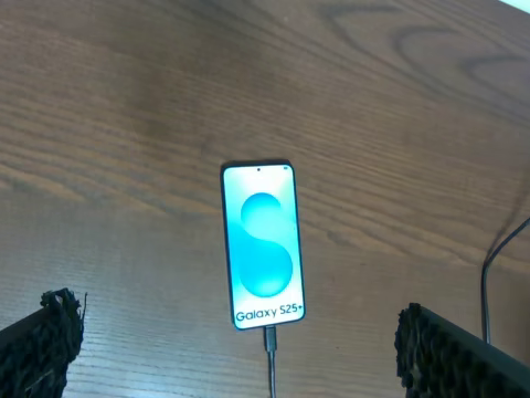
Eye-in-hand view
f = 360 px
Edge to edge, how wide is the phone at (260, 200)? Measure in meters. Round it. Something like 0.07m.
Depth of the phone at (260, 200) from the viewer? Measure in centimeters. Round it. Somewhere near 35cm.
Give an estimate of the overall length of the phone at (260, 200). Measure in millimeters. Somewhere around 161mm.
